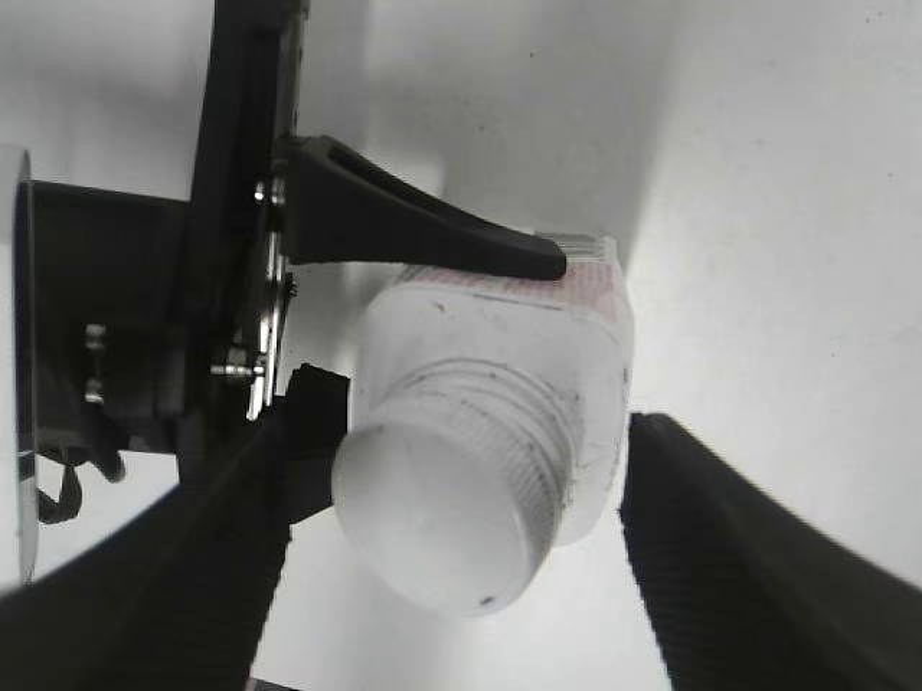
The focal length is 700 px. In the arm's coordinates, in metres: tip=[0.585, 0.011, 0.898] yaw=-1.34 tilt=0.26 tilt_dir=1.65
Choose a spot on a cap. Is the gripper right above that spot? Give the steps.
Cap: at (448, 511)
Where the gripper would land: (457, 467)
Gap right in the picture ~ 0.001 m
Gap up in the picture ~ -0.004 m
Picture right, in the arm's axes = (cos(yaw), sin(yaw)) = (cos(-1.34), sin(-1.34)) = (0.229, -0.973)
Picture up, in the arm's axes = (-sin(yaw), cos(yaw)) = (0.973, 0.229)
Move = gap right * picture right + gap up * picture up = 0.001 * (0.229, -0.973) + (-0.004) * (0.973, 0.229) = (-0.004, -0.002) m
Goal = tip + move = (0.585, 0.011) + (-0.004, -0.002) = (0.581, 0.009) m
Distance to move = sqrt((-0.004)**2 + (-0.002)**2) = 0.004 m
Lined up (within 0.02 m)? 0.004 < 0.02, so yes
